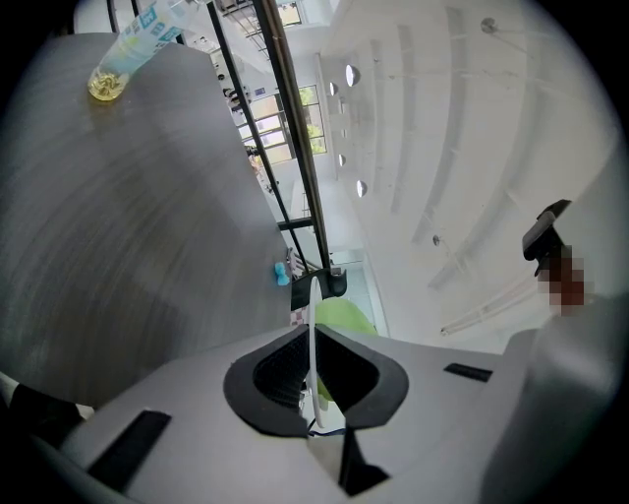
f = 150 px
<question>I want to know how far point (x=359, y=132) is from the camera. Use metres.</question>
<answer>4.756 metres</answer>
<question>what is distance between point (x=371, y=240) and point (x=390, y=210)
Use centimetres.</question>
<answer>123.8 centimetres</answer>
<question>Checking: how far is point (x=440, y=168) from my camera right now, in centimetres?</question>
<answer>227.2 centimetres</answer>
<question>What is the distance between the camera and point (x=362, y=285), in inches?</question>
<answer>186.8 inches</answer>
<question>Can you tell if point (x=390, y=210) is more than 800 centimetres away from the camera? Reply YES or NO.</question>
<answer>NO</answer>
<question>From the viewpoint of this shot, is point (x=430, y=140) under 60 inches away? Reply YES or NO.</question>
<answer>NO</answer>
